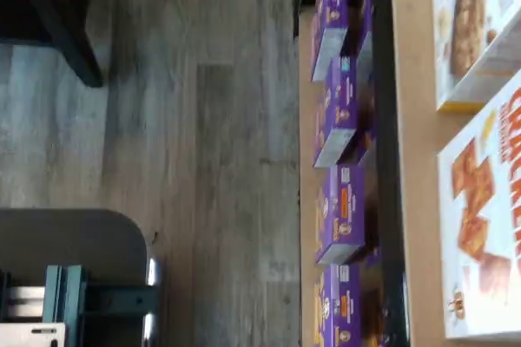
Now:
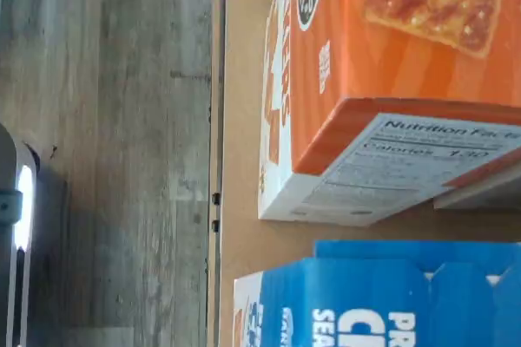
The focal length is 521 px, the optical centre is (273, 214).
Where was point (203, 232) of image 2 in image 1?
[293, 313]
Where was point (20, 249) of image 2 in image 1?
[146, 339]
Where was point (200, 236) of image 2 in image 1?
[290, 317]
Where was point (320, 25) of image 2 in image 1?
out of view
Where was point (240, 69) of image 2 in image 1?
[417, 199]
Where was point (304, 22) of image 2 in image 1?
out of view
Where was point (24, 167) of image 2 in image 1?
[151, 261]
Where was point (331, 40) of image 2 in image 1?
out of view
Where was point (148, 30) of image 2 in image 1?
[239, 123]
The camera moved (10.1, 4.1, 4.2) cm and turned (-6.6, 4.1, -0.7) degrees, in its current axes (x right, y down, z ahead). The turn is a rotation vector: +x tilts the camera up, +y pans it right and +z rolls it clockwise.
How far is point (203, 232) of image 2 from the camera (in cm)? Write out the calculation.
Match in image 1: (293, 313)
Lens distortion: small
Corrected for the turn = (293, 313) rotated by (6.6, -4.1, 0.7) degrees = (255, 252)
Parallax in x = 255 - 203 = 52 px
Pixels from centre = 255 - 273 = -18 px
Depth = (focal length * move right - pixels from centre * move ahead) / parallax = (521 * 10.1 - (-18) * 4.2) / 52 = (5262.1 - (-75.6)) / 52 = 5337.7 / 52 = 102.6 cm
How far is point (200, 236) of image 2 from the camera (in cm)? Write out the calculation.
Match in image 1: (290, 317)
Lens distortion: small
Corrected for the turn = (290, 317) rotated by (6.6, -4.1, 0.7) degrees = (252, 256)
Parallax in x = 252 - 200 = 52 px
Pixels from centre = 252 - 273 = -21 px
Depth = (focal length * move right - pixels from centre * move ahead) / parallax = (521 * 10.1 - (-21) * 4.2) / 52 = (5262.1 - (-88.2)) / 52 = 5350.3 / 52 = 102.9 cm
